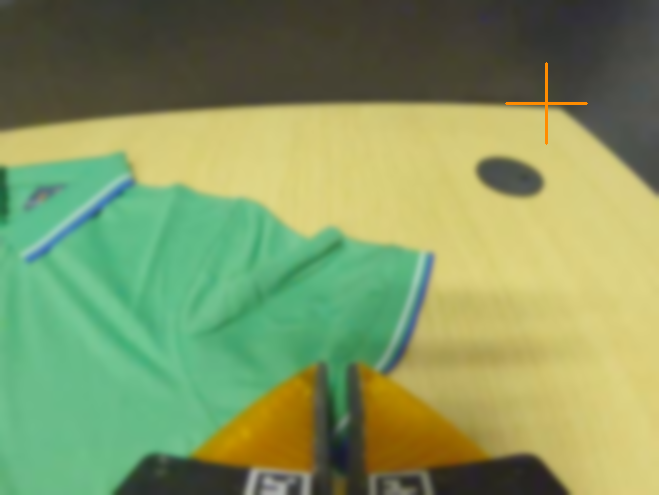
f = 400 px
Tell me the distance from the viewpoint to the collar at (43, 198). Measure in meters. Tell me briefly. About 0.244m.
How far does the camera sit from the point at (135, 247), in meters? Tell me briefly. That's 0.212m.
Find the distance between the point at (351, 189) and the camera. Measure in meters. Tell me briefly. Approximately 0.252m.
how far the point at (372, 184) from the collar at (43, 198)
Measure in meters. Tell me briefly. Straight line: 0.260m.
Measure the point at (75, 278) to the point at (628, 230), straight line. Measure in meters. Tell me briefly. Around 0.356m, point to point.
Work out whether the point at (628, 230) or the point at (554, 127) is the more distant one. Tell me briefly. The point at (554, 127).
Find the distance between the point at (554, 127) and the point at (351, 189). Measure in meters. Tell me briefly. Straight line: 0.232m.
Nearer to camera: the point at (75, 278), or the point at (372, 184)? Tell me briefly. That's the point at (75, 278).
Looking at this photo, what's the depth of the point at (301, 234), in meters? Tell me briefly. Roughly 0.221m.
